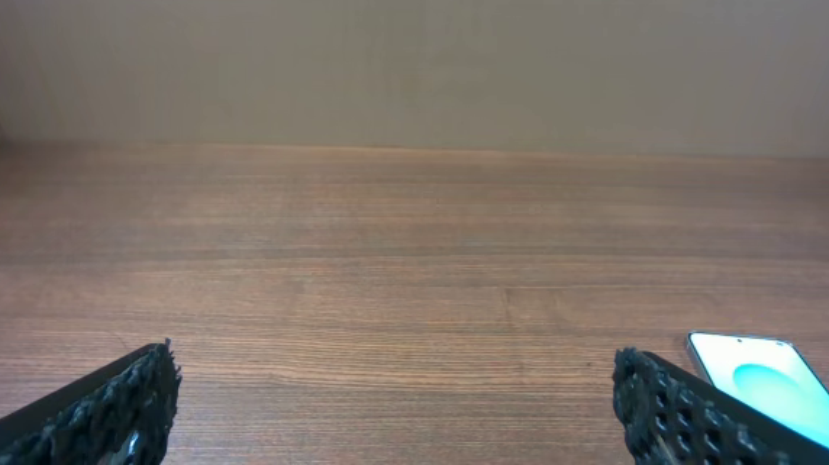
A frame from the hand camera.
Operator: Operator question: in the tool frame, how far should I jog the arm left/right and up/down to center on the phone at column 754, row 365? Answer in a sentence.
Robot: Move 9.1 inches right and 6.3 inches down.
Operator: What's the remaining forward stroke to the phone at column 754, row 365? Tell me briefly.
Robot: About 6.3 inches along the axis.
